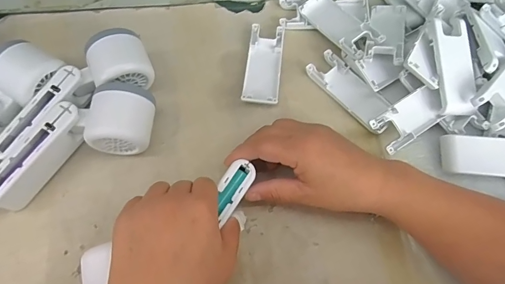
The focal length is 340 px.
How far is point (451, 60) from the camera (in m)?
0.339
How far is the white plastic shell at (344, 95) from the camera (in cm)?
37.0
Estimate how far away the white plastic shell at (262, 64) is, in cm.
38.7
